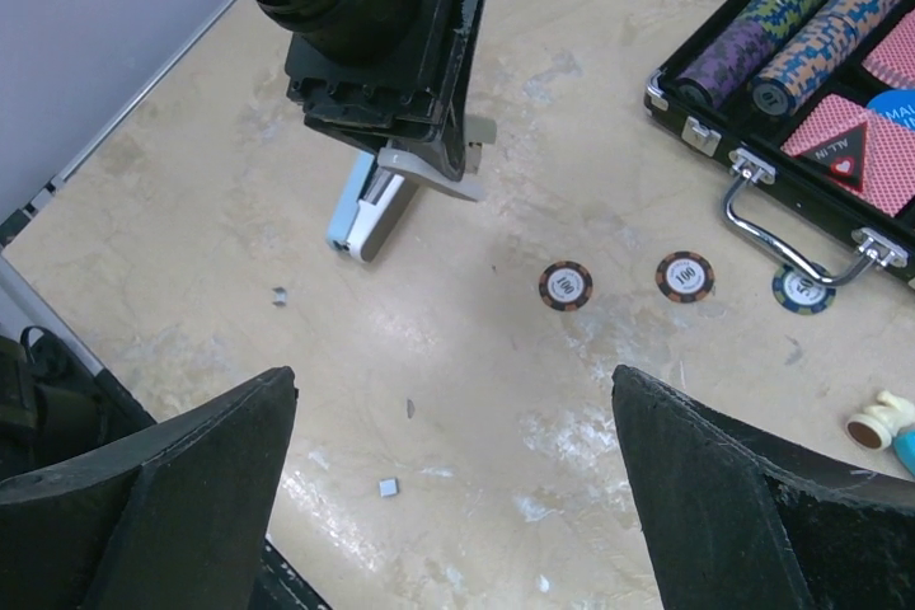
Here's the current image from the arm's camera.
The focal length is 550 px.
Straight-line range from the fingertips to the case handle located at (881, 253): thirty-five centimetres.
